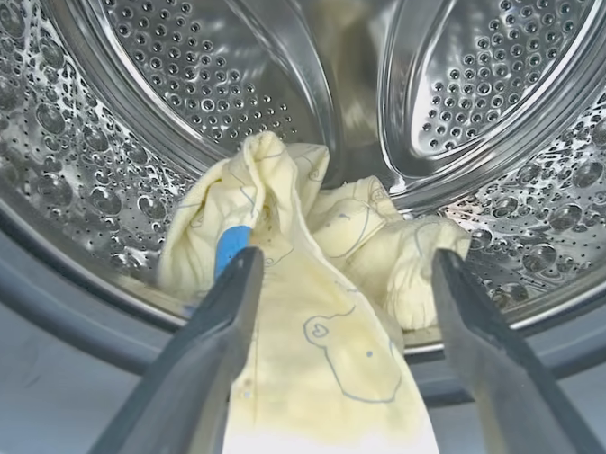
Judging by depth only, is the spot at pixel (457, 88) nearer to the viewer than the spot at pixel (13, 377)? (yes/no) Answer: no
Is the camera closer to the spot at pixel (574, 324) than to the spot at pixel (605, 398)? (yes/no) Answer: no
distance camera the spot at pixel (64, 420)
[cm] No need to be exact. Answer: 16 cm
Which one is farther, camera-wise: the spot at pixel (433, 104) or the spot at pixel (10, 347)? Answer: the spot at pixel (433, 104)
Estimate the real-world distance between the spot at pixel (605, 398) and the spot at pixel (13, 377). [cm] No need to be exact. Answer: 21 cm
